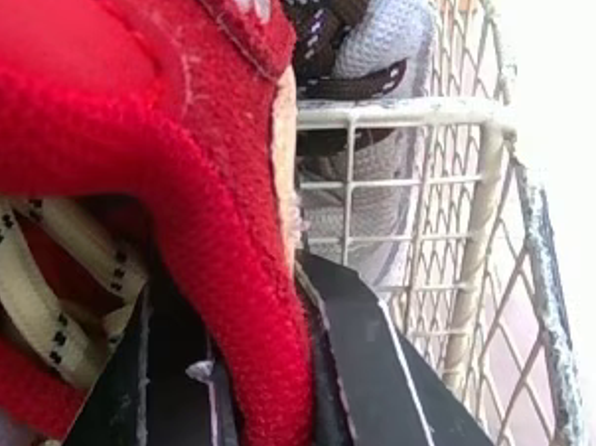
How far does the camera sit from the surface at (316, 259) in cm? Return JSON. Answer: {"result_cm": 9.1}
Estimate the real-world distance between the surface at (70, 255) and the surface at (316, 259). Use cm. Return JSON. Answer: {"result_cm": 2.9}
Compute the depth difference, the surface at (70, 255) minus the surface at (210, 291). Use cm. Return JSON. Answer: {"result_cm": 2.5}
